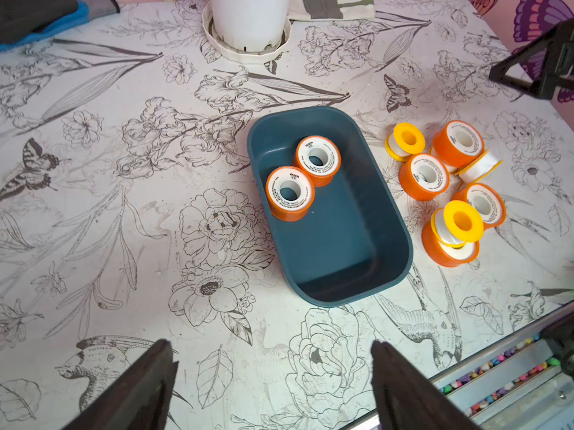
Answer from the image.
side shift to align with the spool seen at (x=289, y=185): right by 2.2 centimetres
